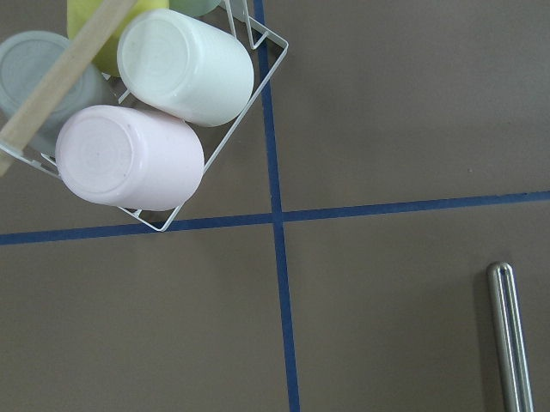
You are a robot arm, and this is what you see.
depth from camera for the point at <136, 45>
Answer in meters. 0.242 m
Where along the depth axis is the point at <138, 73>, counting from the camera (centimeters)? 24.4 cm
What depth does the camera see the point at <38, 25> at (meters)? 0.395 m
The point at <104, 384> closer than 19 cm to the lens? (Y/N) N
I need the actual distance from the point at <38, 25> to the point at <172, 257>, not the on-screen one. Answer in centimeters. 26.8 cm
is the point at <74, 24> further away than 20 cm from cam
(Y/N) Y
